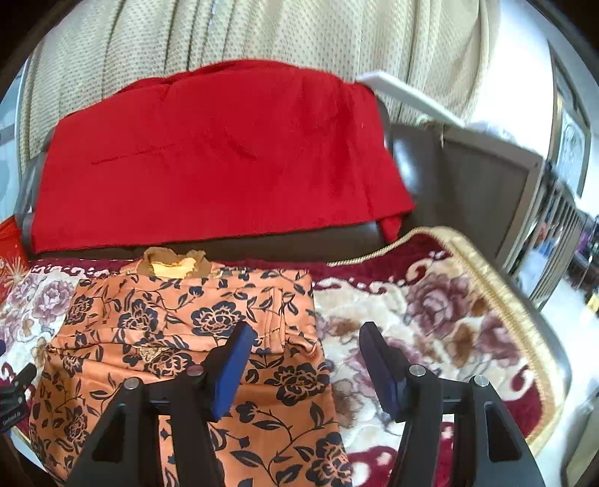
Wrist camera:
Operator: Can you tell how far the spot at (x=285, y=78) is from the camera?
Robot: Approximately 44.6 cm.
Operator: Would you say the spot at (x=338, y=407) or the spot at (x=126, y=253) is farther from the camera?
Robot: The spot at (x=126, y=253).
Operator: Am I right that the spot at (x=448, y=353) is closer to the camera than the spot at (x=415, y=325), or not?
Robot: Yes.
